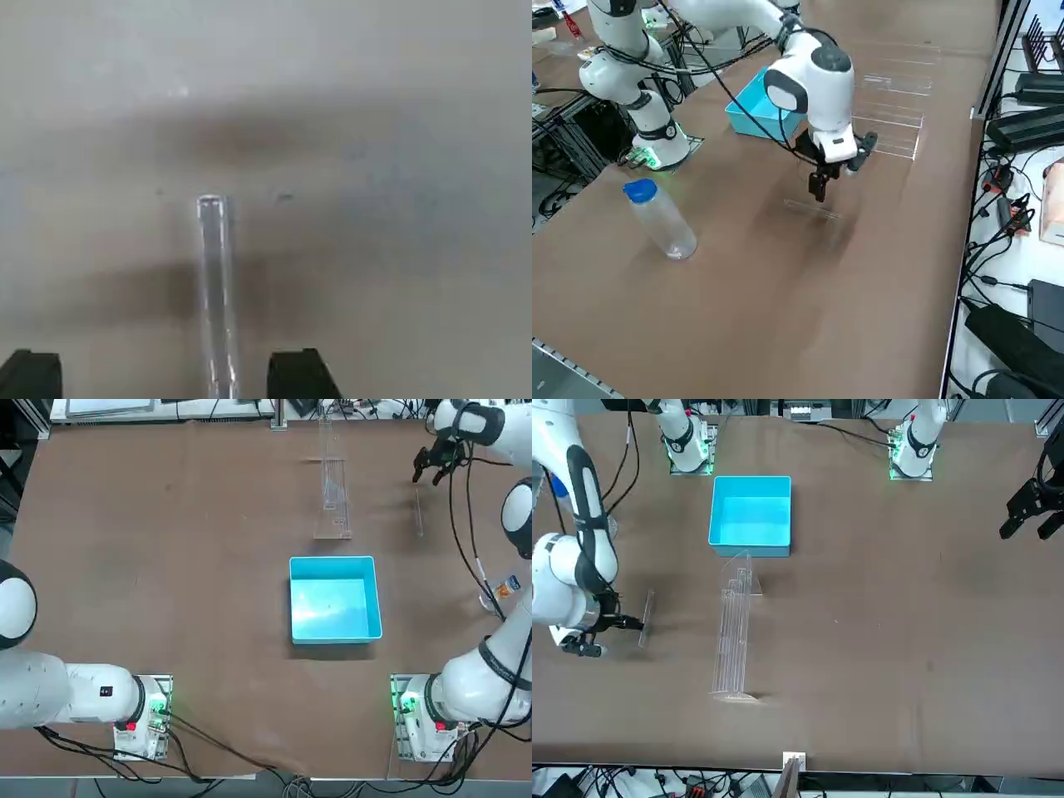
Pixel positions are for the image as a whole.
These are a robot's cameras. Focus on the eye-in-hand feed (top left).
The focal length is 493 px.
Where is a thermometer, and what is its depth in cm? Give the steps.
Pixel: (219, 341)
Edge pixels: (204, 351), (238, 349)
Size in the image = sqrt((238 - 204)**2 + (351 - 349)**2) = 34 px
Physical size ~ 1.8 cm
Distance from the camera = focal length * physical size / size in the image = 493 * 1.8 / 34 = 26.1 cm
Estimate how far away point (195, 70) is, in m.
0.23
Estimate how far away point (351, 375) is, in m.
0.26
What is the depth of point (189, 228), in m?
0.25
